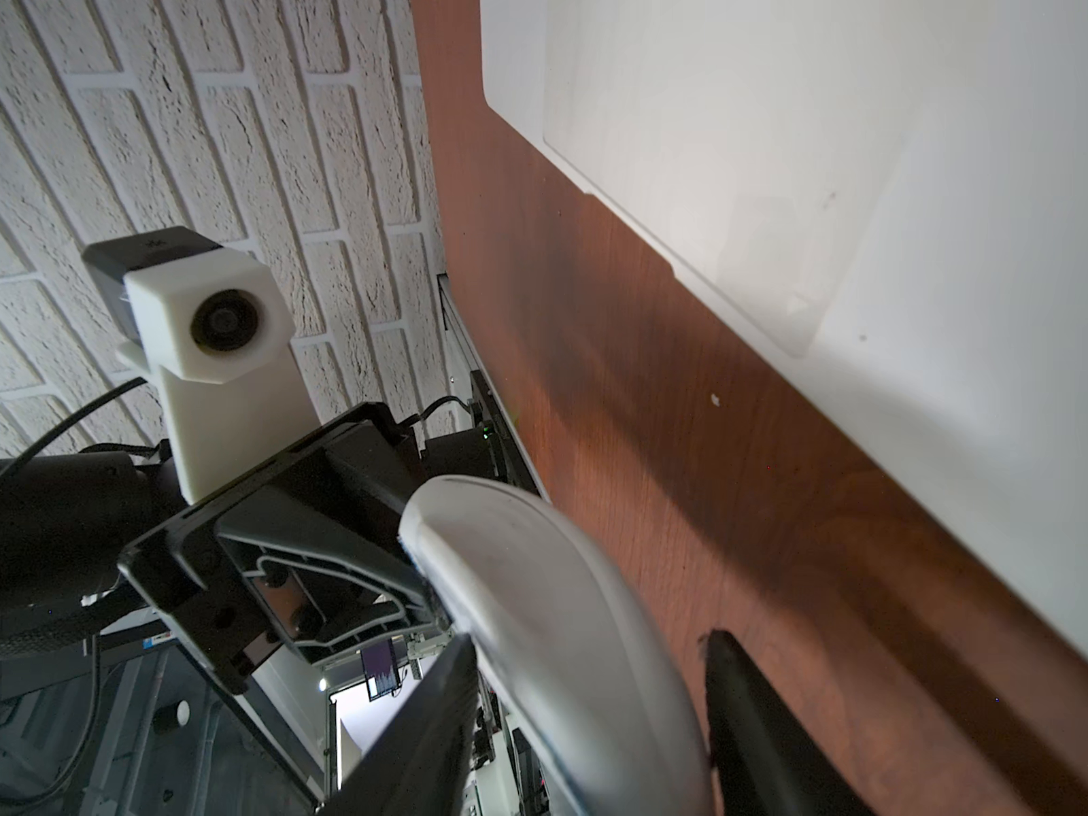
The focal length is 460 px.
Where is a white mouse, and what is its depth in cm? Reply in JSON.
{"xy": [550, 620], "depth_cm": 8.8}
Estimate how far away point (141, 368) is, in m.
0.15
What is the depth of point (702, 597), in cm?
15.3
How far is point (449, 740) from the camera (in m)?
0.08
